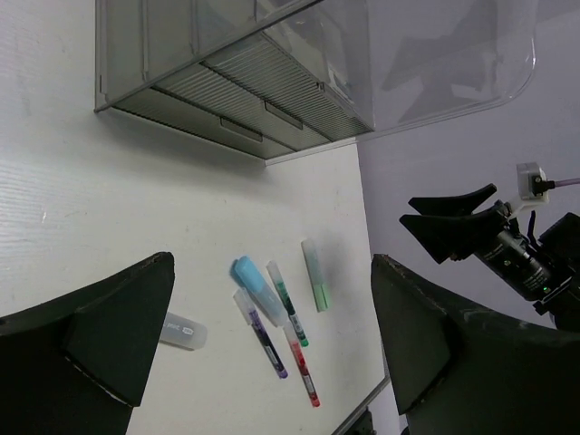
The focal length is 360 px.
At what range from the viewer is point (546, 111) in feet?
2.366

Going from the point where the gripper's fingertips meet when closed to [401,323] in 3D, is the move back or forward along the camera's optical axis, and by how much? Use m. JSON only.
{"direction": "back", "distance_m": 0.038}

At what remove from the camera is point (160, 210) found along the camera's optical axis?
33.1 centimetres

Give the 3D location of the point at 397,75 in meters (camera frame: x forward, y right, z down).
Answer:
(0.405, 0.131, -0.166)

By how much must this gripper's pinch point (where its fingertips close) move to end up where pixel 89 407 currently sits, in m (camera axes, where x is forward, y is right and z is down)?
(-0.063, -0.042, 0.029)

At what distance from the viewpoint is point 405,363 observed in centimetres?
10.7

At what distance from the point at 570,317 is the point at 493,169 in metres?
0.422

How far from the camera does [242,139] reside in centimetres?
40.8

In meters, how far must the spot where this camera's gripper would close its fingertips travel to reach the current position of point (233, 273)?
0.266

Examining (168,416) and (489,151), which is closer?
(168,416)

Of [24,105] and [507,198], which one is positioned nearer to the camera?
[24,105]

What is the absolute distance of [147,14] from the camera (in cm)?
26.7

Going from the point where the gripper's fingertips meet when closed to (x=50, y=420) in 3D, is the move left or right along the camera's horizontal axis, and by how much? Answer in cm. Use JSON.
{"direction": "left", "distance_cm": 4.4}

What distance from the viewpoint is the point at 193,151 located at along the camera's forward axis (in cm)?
38.0

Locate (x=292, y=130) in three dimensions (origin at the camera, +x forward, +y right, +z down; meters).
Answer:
(0.399, 0.010, -0.101)

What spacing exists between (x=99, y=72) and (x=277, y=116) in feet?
0.525

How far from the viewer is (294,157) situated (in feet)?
1.629

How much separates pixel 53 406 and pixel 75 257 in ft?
0.690

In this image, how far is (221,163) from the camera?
0.418 m

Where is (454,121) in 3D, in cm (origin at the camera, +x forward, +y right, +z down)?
(81.1, 39.3, -22.7)

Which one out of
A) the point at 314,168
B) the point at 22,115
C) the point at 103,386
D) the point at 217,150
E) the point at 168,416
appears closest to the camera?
the point at 103,386

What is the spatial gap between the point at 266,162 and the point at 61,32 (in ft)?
0.926

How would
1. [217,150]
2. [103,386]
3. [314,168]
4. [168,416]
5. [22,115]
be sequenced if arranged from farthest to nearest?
[314,168] → [217,150] → [168,416] → [22,115] → [103,386]

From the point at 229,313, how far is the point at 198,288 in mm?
55

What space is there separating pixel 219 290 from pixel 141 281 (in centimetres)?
27.2

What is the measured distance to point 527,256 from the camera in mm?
449
